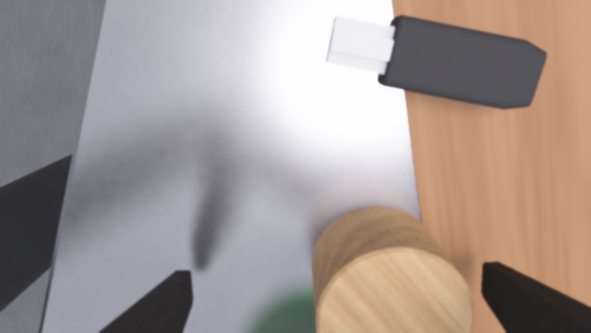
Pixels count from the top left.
Input: what depth is the plug at (440, 59) at
Output: Roughly 0.106 metres.
Input: Could you estimate how far the point at (259, 90) is from the camera?
Output: Roughly 0.121 metres.
Input: What's the 3D distance the cylinder at (386, 277) to the plug at (440, 59)?
Output: Roughly 0.054 metres.
Input: Estimate depth: the point at (248, 178).
Output: Roughly 0.128 metres.
Input: If I'm looking through this camera, how far away is the cylinder at (386, 277)?
Output: Roughly 0.102 metres.
